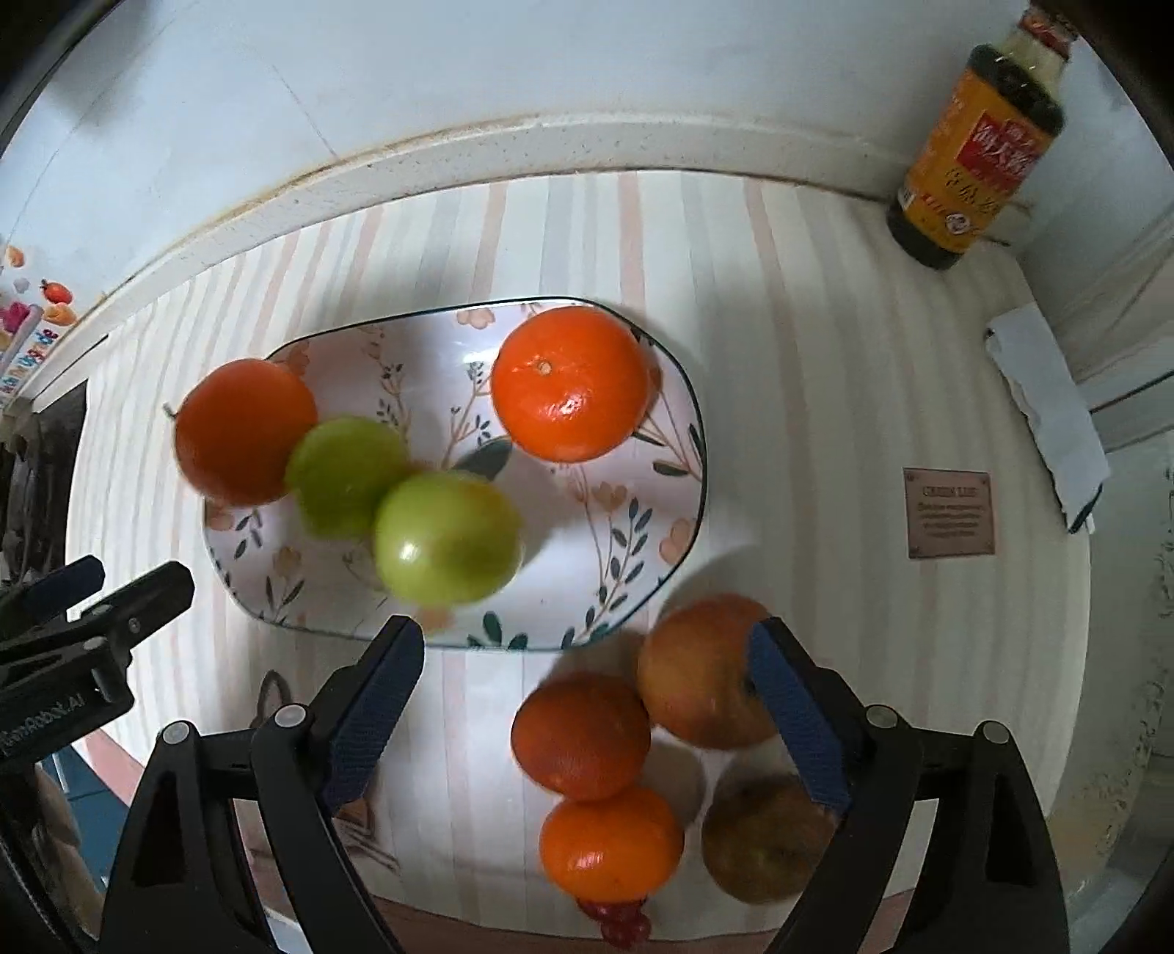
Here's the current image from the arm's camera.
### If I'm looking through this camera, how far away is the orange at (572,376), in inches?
6.2 in or so.

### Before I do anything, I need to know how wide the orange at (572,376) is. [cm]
Approximately 6.0 cm.

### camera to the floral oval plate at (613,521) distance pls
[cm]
About 19.6 cm.

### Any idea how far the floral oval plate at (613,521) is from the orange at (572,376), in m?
Looks like 0.068 m.

